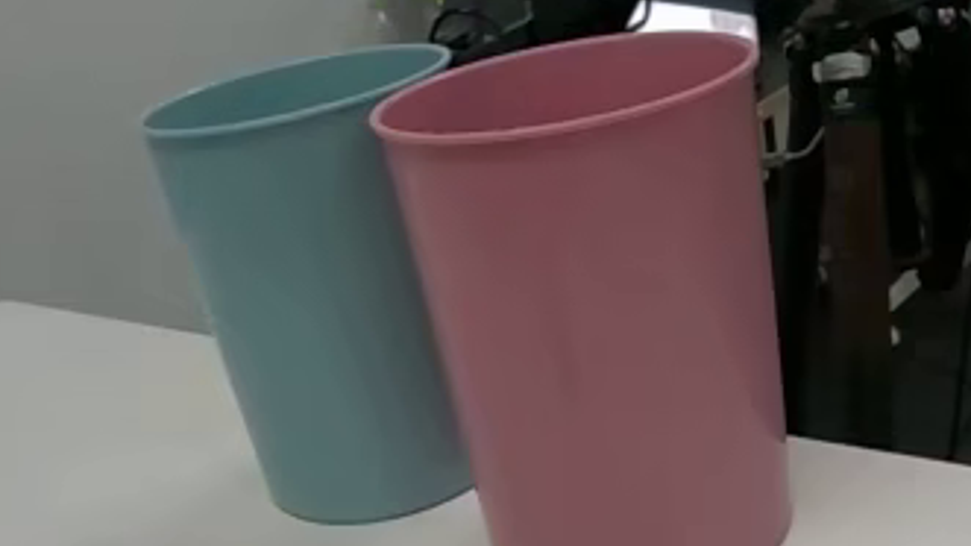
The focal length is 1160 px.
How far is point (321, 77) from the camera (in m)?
0.662
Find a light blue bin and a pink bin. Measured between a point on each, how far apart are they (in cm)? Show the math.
Light blue bin: at (297, 242), depth ≈ 54.7 cm
Pink bin: at (599, 295), depth ≈ 44.2 cm
Difference across the image ≈ 14.2 cm
Depth difference = 54.7 - 44.2 = 10.5 cm
Straight-line distance = sqrt(difference across the image^2 + depth difference^2) = sqrt(14.2^2 + 10.5^2) = 17.7 cm
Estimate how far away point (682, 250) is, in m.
0.441
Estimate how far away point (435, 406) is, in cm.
60.1
